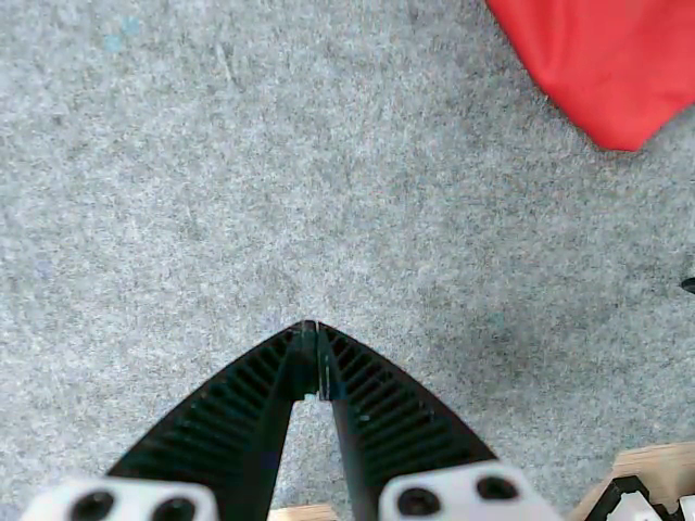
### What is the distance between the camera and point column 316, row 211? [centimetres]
22.7 cm

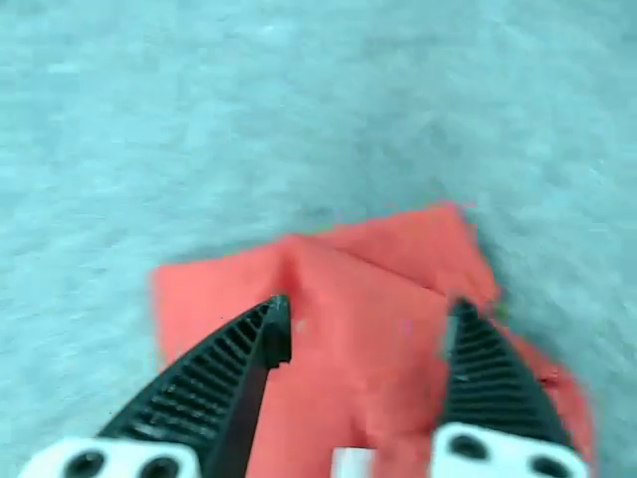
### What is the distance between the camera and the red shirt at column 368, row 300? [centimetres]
23.0 cm

